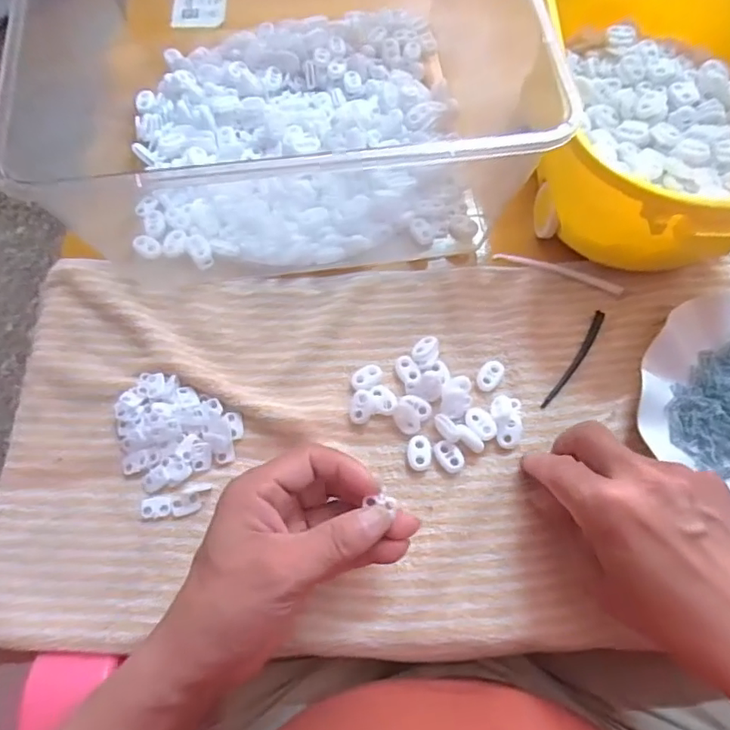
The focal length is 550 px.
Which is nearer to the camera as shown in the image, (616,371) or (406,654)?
(406,654)

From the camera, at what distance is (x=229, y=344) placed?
0.39 metres

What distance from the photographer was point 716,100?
0.40m

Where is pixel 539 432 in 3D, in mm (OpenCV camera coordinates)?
(116, 45, 368)

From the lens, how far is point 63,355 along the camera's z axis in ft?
1.26

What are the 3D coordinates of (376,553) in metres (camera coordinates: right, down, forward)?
(0.006, 0.102, 0.299)

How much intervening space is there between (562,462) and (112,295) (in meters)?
0.32

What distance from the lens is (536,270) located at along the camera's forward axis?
412mm

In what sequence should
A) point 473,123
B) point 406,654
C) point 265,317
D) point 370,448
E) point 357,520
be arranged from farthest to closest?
point 473,123, point 265,317, point 370,448, point 406,654, point 357,520

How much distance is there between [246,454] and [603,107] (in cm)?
35.6

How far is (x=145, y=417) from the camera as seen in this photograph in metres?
0.36

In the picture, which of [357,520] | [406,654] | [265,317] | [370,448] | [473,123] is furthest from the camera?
[473,123]

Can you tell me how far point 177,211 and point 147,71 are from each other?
0.560 feet

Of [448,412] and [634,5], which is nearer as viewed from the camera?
[448,412]

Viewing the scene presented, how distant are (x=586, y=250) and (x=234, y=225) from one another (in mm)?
257

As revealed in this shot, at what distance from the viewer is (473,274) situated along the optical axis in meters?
0.41

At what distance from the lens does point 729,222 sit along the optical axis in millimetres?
323

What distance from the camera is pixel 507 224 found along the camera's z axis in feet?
1.52

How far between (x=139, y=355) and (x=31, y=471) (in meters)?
0.10

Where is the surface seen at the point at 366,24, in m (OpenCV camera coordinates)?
(0.001, -0.295, 0.481)

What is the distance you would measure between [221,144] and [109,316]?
16.1 cm

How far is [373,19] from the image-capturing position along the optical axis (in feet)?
1.59

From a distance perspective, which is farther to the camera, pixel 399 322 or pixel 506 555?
pixel 399 322
